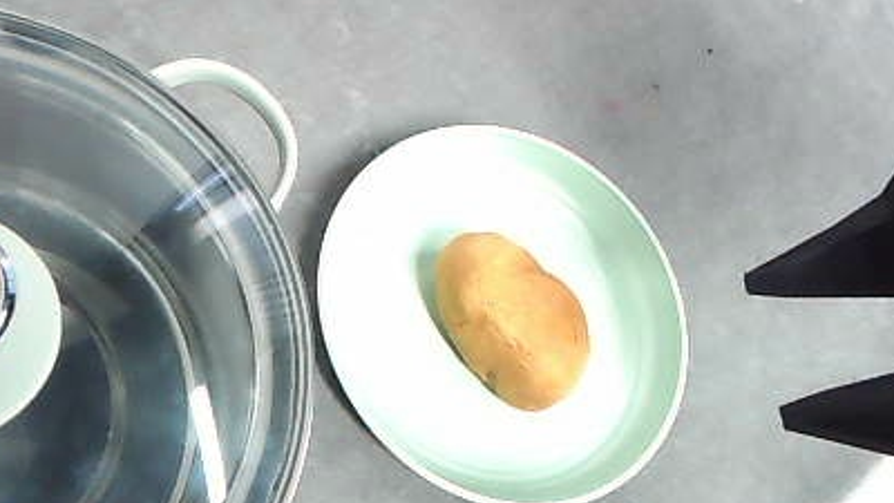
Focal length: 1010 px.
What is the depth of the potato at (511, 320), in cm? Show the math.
True size ~ 9.4 cm
Opposite edges: (441, 250), (576, 385)
Size in the image = sqrt((576 - 441)**2 + (385 - 250)**2) = 191 px
Distance = focal length * true size / size in the image = 1010 * 9.4 / 191 = 49.7 cm
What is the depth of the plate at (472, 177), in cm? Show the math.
True size ~ 20.6 cm
Opposite edges: (412, 137), (593, 499)
Size in the image = sqrt((593 - 412)**2 + (499 - 137)**2) = 405 px
Distance = focal length * true size / size in the image = 1010 * 20.6 / 405 = 51.4 cm
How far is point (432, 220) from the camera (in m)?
0.545
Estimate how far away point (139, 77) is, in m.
0.360
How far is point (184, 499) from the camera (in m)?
0.414
